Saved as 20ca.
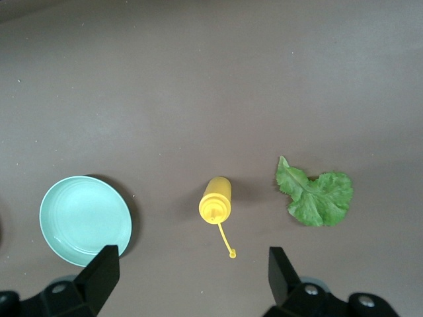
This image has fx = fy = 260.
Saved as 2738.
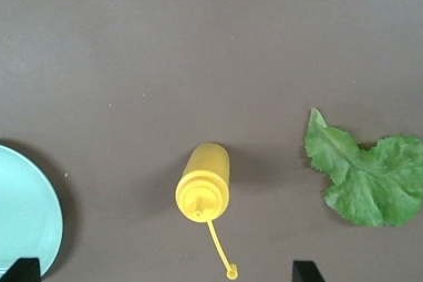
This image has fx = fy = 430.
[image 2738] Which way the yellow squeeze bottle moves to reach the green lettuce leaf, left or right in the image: right.
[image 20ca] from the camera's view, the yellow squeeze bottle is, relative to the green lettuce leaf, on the left.
